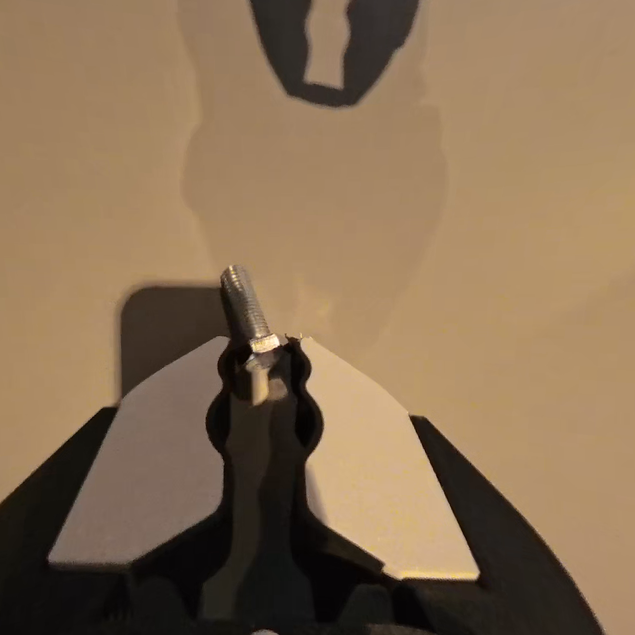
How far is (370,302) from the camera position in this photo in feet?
0.546

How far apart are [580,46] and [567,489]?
0.194 m

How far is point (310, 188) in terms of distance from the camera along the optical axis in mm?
174

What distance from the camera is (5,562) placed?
5.3cm

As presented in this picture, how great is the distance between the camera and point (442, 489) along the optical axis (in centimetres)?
7.9

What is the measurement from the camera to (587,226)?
19.5 cm

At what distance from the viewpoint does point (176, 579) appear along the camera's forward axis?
0.061 metres

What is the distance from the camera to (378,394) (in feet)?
0.345

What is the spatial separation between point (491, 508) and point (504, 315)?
0.372 ft

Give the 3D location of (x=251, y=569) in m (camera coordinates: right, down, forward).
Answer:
(-0.023, 0.087, 0.130)

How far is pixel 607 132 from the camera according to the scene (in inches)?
8.27

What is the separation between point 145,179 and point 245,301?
66mm

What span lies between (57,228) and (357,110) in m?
0.130

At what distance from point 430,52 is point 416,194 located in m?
0.067

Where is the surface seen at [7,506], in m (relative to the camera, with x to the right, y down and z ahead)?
(-0.054, 0.033, 0.061)

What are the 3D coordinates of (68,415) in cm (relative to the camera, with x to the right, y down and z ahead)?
(-8.8, 3.4, 13.1)

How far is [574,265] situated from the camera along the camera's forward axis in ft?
0.620
